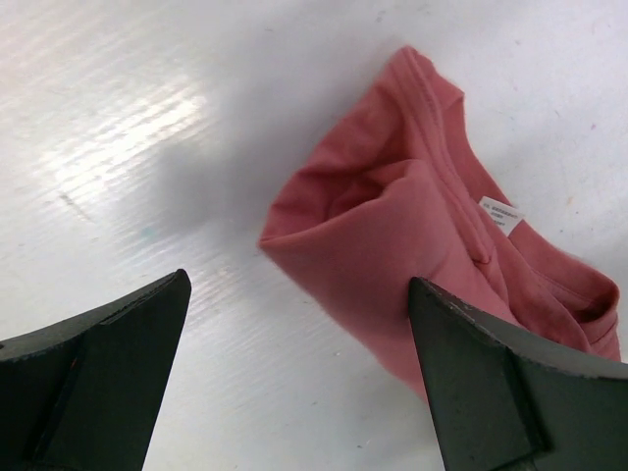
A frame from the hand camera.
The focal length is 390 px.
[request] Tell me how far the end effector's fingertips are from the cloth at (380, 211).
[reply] 43 mm
